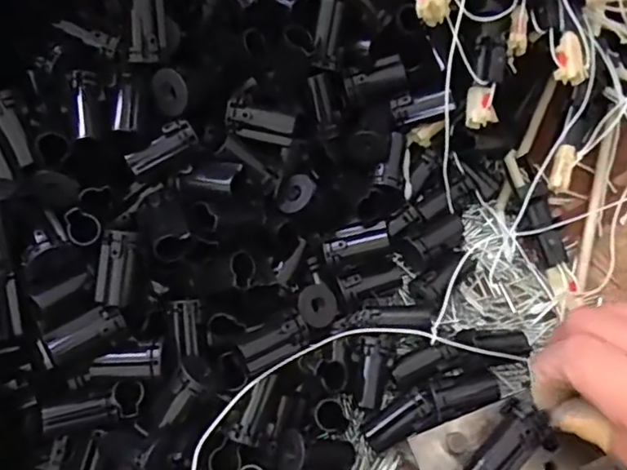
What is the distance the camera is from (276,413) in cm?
29.0

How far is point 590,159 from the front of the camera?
36.7cm

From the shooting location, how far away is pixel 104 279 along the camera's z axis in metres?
0.277

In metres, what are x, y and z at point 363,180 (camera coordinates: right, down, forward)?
(0.027, -0.030, 0.323)

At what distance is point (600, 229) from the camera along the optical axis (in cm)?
35.1

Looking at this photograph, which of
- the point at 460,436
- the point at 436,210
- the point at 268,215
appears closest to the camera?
the point at 460,436

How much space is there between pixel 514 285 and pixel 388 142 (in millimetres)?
110

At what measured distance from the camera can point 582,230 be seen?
1.147ft

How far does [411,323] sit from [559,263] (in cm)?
9.2

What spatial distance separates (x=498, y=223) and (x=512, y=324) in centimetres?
5.9

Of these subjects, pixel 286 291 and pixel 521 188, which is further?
pixel 521 188

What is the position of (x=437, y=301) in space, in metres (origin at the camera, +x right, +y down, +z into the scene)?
(0.064, 0.035, 0.309)

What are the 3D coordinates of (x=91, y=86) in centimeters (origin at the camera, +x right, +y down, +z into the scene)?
(-10.1, -6.8, 27.1)

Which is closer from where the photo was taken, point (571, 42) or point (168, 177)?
point (168, 177)

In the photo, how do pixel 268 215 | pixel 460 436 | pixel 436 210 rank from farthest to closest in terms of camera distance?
pixel 436 210 → pixel 268 215 → pixel 460 436

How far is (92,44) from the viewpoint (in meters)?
0.280

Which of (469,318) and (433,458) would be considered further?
(469,318)

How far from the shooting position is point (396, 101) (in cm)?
33.0

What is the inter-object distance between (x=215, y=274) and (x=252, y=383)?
0.182 feet

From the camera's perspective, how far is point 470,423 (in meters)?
0.280

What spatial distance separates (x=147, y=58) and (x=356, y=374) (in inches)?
7.26

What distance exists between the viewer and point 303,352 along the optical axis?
0.291 metres

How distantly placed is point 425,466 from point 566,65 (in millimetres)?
218
